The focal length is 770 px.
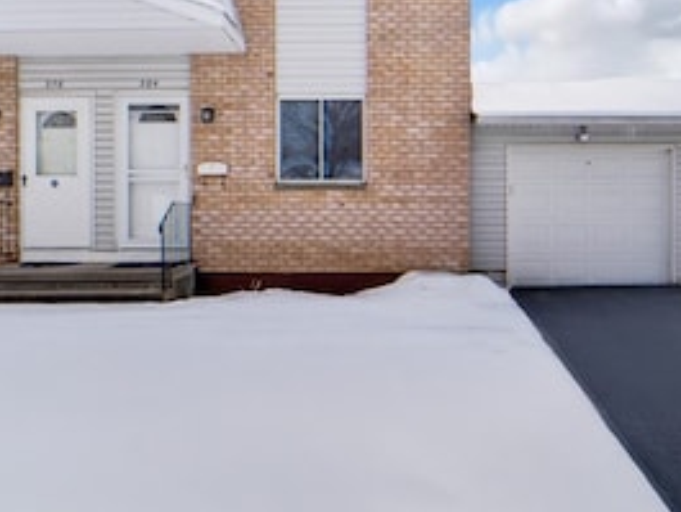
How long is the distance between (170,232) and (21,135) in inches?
104

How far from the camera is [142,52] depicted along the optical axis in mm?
10674

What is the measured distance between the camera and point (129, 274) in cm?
952

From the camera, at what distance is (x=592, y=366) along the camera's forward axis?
6394 mm

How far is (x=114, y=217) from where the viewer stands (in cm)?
1085

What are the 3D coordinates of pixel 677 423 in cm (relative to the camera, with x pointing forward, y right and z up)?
(486, 215, -106)

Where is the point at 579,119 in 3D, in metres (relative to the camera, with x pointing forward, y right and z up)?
(11.57, 3.66, 2.09)

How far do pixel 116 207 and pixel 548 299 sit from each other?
20.1ft

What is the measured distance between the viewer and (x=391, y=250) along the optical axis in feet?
35.5

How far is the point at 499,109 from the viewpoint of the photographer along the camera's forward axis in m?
11.8

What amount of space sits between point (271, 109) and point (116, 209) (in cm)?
257

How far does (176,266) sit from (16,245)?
2.56 meters

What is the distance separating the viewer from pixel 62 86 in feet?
35.6

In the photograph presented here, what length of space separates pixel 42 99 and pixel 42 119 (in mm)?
287

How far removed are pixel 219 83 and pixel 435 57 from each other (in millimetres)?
3062

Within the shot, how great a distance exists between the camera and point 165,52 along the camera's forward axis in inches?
420

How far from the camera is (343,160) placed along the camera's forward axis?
10910mm

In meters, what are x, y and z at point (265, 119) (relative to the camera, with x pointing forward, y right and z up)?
(10.81, -1.04, 1.93)
